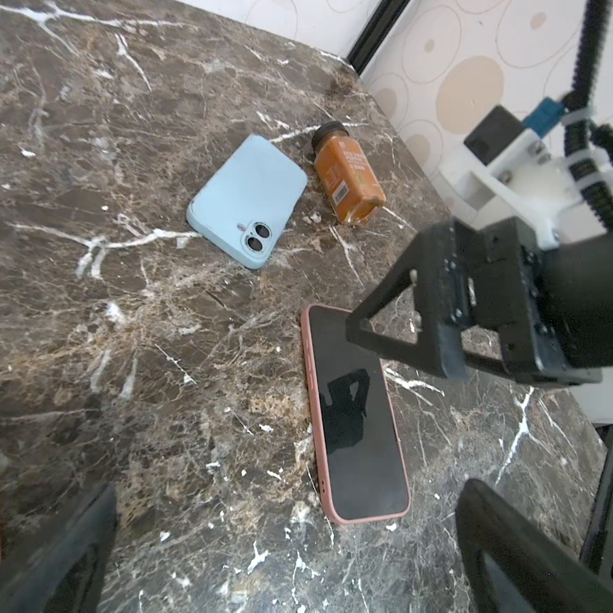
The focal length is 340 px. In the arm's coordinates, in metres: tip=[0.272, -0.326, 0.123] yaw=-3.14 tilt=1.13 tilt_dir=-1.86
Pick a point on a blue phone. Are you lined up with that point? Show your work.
Blue phone: at (248, 199)
Spot straight below the gripper: (164, 527)
Gap right in the picture ≈ 0.027 m
Gap up in the picture ≈ 0.233 m
Picture right, in the arm's axes = (cos(yaw), sin(yaw)) = (cos(-3.14), sin(-3.14)) = (-1.000, -0.002)
Picture up, in the arm's axes = (-sin(yaw), cos(yaw)) = (0.002, -1.000)
Move = gap right × picture right + gap up × picture up = 0.027 × (-1.000, -0.002) + 0.233 × (0.002, -1.000) = (-0.027, -0.233) m
Target = tip + move = (0.272, -0.326) + (-0.027, -0.233) = (0.245, -0.559) m
Distance to move = √((-0.027)² + (-0.233)²) = 0.235 m
Lined up (within 0.02 m)? 0.235 ≥ 0.02, so no
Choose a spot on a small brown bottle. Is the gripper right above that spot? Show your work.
Small brown bottle: at (349, 175)
Spot straight below the gripper: (164, 527)
Gap right in the picture ≈ 0.124 m
Gap up in the picture ≈ 0.293 m
Picture right, in the arm's axes = (cos(yaw), sin(yaw)) = (cos(-3.14), sin(-3.14)) = (-1.000, -0.002)
Picture up, in the arm's axes = (-sin(yaw), cos(yaw)) = (0.002, -1.000)
Move = gap right × picture right + gap up × picture up = 0.124 × (-1.000, -0.002) + 0.293 × (0.002, -1.000) = (-0.123, -0.293) m
Target = tip + move = (0.272, -0.326) + (-0.123, -0.293) = (0.149, -0.619) m
Distance to move = √((-0.123)² + (-0.293)²) = 0.318 m
Lined up (within 0.02 m)? 0.318 ≥ 0.02, so no
